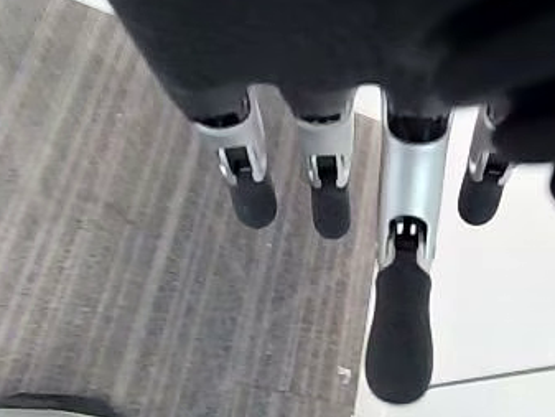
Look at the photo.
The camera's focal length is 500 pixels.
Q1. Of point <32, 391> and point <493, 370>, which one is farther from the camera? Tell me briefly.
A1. From the camera's viewpoint, the farther of point <493, 370> and point <32, 391> is point <32, 391>.

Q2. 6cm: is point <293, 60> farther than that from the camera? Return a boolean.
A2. True

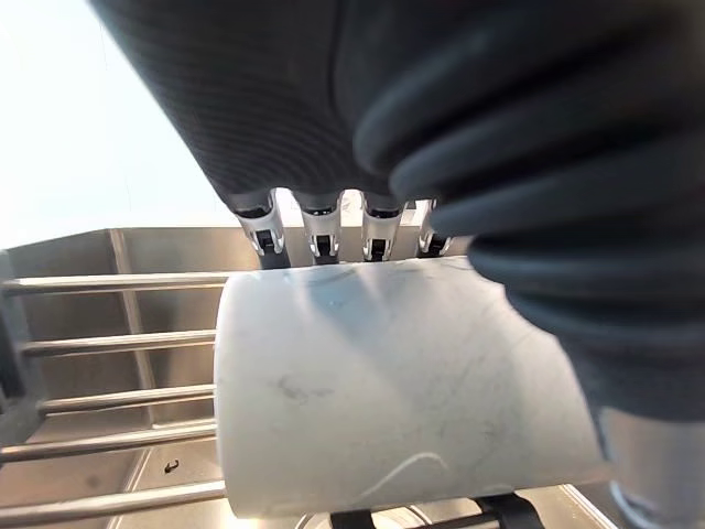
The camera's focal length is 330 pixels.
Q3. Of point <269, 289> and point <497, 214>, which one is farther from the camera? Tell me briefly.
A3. From the camera's viewpoint, the farther of point <497, 214> and point <269, 289> is point <269, 289>.

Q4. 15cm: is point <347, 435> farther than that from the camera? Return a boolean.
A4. False

